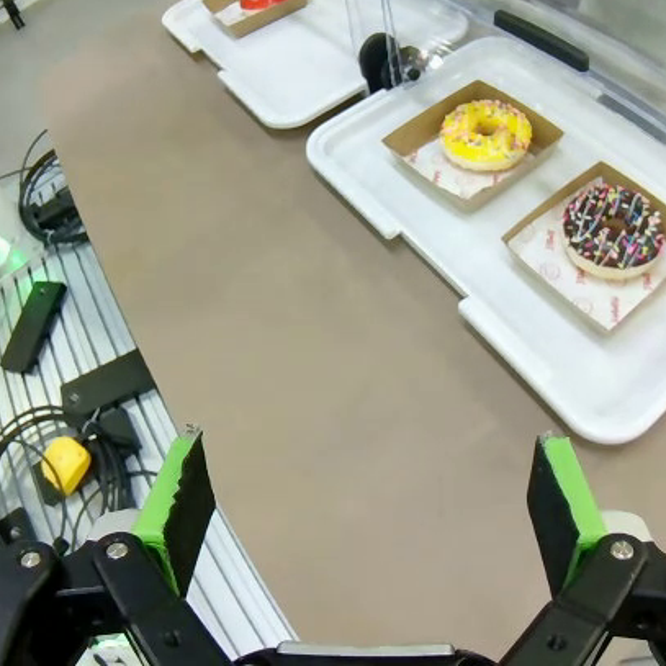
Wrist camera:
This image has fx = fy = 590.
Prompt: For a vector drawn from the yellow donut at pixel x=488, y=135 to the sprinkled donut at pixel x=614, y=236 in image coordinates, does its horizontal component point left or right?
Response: Right.

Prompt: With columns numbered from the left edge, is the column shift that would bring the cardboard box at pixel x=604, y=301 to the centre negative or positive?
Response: Negative.

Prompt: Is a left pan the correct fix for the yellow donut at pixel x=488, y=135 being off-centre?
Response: No.

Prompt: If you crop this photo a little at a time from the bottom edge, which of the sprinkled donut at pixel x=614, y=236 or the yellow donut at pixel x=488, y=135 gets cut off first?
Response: The sprinkled donut.

